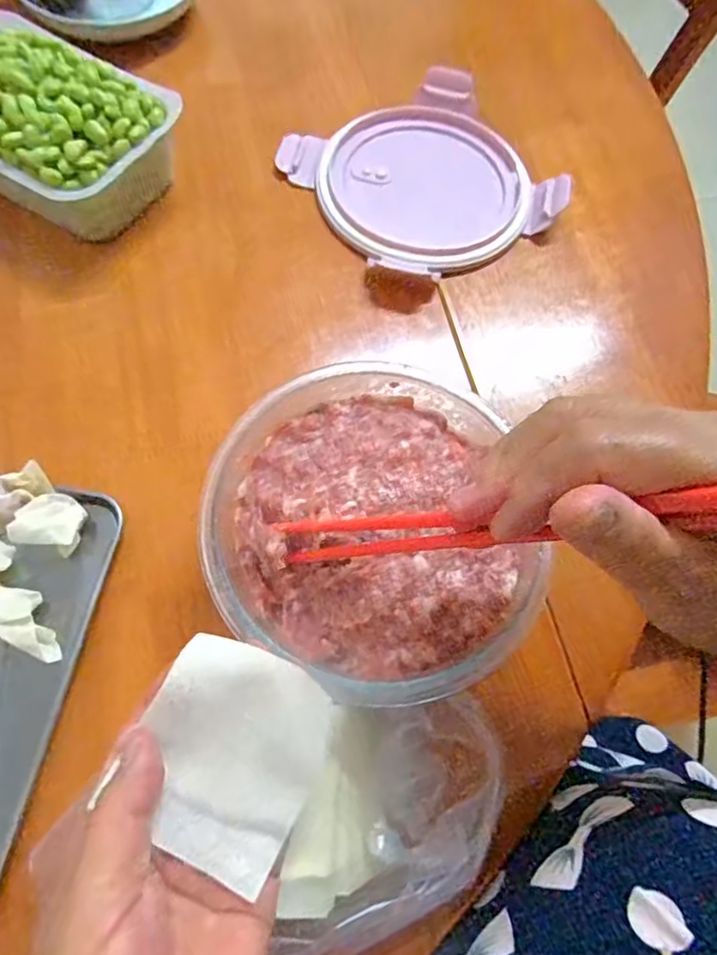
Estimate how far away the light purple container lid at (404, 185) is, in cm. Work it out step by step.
Edges: (275, 157), (570, 198)
Real span ≈ 23.4 cm
Apparent span = sqrt((570 - 275)^2 + (198 - 157)^2) = 298 px
Focal length ≈ 560 px
Distance from the camera = focal length * real span / apparent span = 560 * 23.4 / 298 = 44.0 cm
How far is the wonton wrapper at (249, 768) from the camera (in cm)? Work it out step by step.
Edges: (275, 655), (174, 857)
Real span ≈ 8.6 cm
Apparent span = sqrt((275 - 174)^2 + (857 - 655)^2) = 226 px
Distance from the camera = focal length * real span / apparent span = 560 * 8.6 / 226 = 21.3 cm
